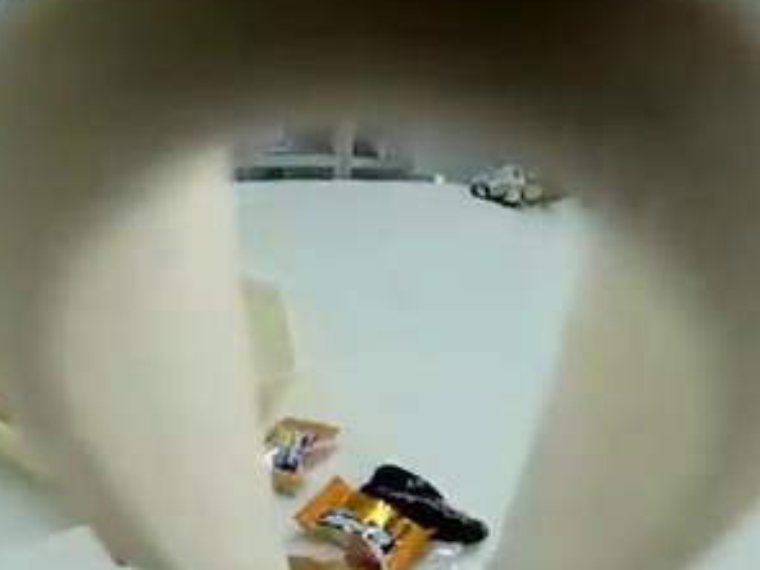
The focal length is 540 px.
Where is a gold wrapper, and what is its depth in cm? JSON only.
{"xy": [342, 517], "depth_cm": 17.6}
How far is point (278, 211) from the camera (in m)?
0.72
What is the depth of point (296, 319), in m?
0.36
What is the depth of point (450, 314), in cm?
40.5
